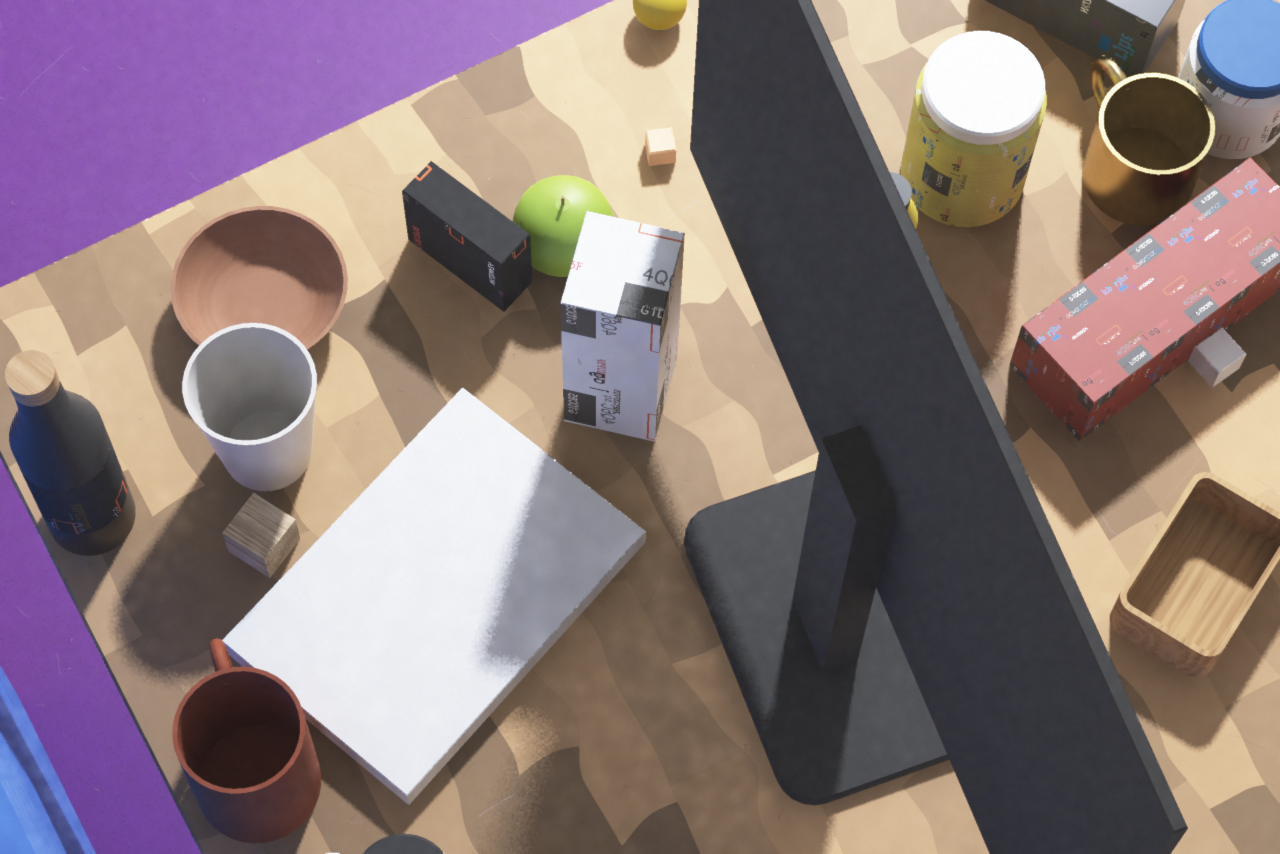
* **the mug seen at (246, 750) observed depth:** 1.88 m
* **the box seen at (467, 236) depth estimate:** 1.96 m
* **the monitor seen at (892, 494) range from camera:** 1.67 m
